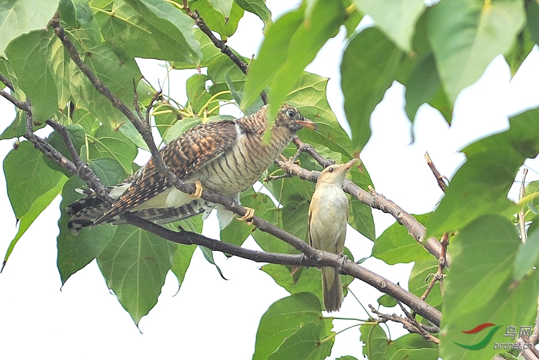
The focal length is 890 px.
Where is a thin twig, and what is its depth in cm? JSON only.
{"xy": [521, 211], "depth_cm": 92.0}
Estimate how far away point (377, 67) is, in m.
0.616
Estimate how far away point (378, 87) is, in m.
0.614
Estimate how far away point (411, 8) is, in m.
0.566
